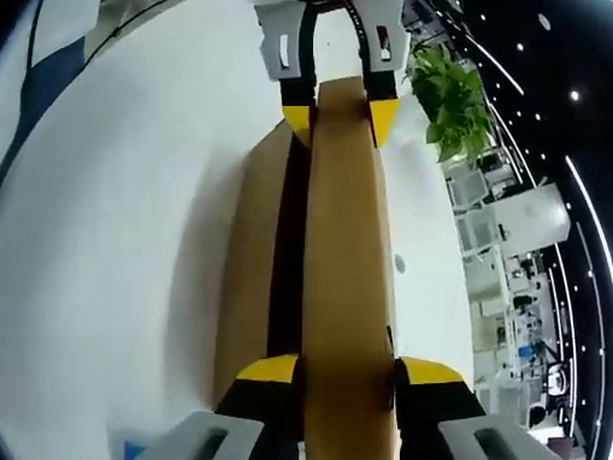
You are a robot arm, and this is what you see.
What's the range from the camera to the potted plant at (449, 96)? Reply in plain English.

In this image, the depth of the potted plant at (449, 96) is roughly 52.6 cm.

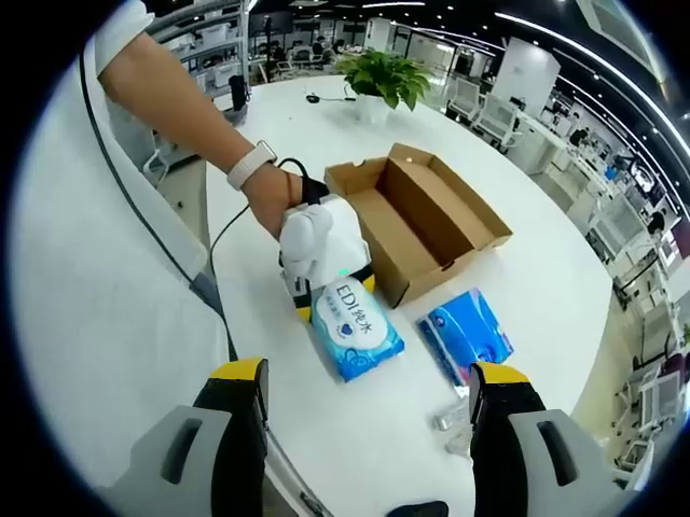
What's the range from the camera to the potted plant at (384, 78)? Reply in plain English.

In this image, the depth of the potted plant at (384, 78) is roughly 60.7 cm.

